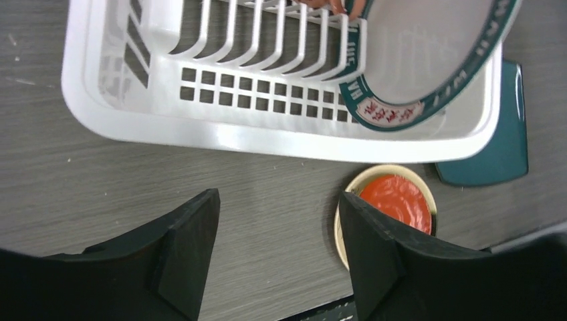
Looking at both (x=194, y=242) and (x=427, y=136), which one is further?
(x=427, y=136)

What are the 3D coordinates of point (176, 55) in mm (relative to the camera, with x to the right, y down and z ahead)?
(-108, -107, 288)

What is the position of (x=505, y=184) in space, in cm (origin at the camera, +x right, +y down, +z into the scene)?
(34.4, 3.7, 44.4)

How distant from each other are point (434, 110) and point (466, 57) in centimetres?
4.0

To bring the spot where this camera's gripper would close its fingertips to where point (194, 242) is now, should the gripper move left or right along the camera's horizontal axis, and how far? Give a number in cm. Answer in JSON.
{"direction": "left", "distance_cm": 3.0}

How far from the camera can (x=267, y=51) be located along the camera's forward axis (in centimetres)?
33.2

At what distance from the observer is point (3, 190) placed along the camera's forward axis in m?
0.258

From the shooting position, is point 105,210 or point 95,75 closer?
point 95,75

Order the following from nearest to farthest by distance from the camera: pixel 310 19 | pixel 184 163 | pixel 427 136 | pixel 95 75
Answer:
pixel 95 75, pixel 427 136, pixel 184 163, pixel 310 19

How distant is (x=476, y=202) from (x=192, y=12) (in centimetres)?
45.8

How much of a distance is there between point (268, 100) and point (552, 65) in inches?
19.96

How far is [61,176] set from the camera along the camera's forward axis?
10.68 inches

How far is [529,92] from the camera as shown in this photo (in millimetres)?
466

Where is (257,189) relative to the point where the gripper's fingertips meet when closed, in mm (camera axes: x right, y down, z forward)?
(-26, 14, 179)

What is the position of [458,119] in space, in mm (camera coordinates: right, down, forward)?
(154, -37, 252)

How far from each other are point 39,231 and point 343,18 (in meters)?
0.362

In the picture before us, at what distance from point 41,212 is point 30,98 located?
10.6 centimetres

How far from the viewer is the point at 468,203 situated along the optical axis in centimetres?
42.1

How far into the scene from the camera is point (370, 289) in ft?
0.318

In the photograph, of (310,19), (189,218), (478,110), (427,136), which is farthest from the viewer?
(310,19)

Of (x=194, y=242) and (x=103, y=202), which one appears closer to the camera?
(x=194, y=242)

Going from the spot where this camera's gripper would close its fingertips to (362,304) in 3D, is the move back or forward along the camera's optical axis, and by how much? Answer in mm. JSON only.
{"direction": "back", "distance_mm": 42}

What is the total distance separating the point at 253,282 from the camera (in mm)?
323

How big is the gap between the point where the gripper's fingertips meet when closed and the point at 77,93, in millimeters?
119

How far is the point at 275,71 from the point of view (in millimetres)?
313

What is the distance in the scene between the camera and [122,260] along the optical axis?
0.061 m

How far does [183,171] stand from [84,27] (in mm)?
168
